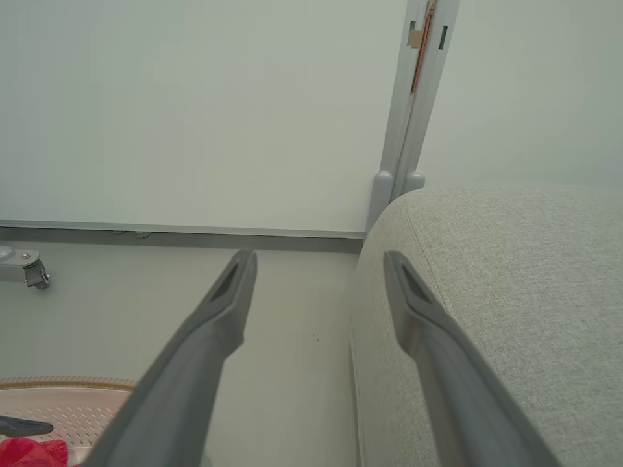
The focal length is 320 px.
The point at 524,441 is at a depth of 0.053 meters.
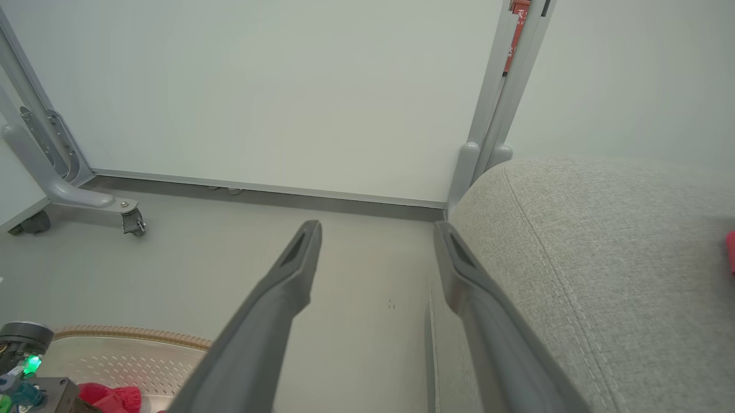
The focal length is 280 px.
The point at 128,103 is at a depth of 0.601 meters.
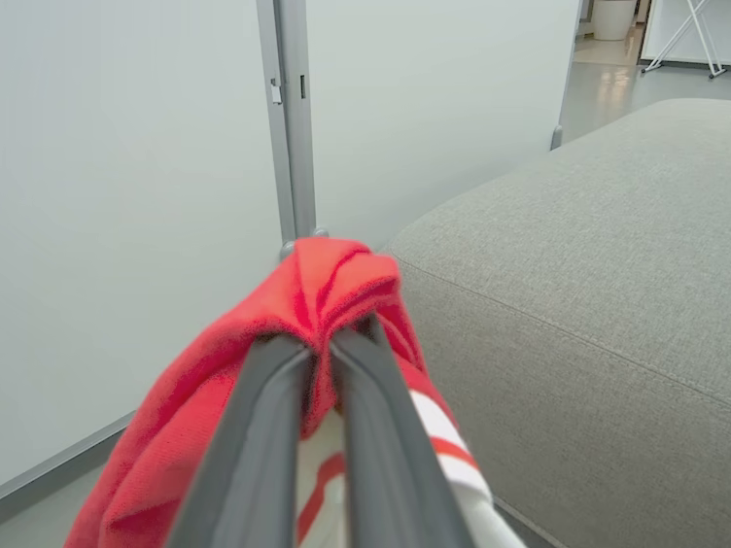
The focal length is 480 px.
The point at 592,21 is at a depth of 4.474 meters.
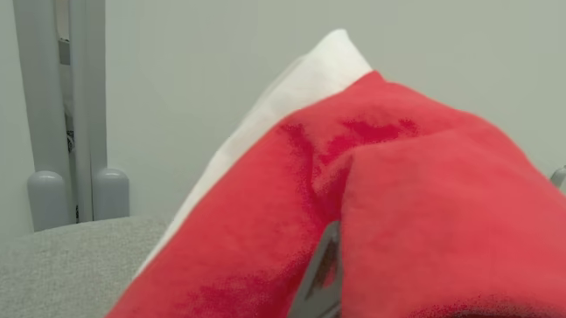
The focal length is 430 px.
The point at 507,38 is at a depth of 0.678 meters.
